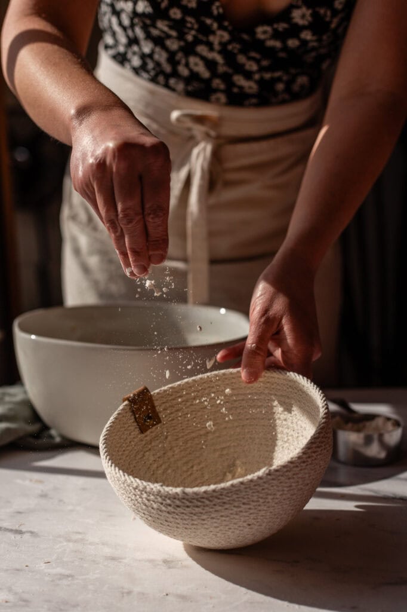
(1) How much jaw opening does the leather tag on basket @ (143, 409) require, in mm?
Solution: My estimate is 23 mm.
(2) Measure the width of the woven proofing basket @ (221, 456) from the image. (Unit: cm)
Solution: My estimate is 21.6 cm.
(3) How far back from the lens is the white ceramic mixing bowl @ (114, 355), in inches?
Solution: Maybe 41.5 in.
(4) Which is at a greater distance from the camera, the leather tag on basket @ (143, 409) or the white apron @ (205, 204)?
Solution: It would be the white apron.
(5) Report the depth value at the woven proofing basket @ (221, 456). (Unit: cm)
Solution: It's roughly 104.6 cm from the lens.
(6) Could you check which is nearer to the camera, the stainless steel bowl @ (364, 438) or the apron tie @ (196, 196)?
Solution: That's the stainless steel bowl.
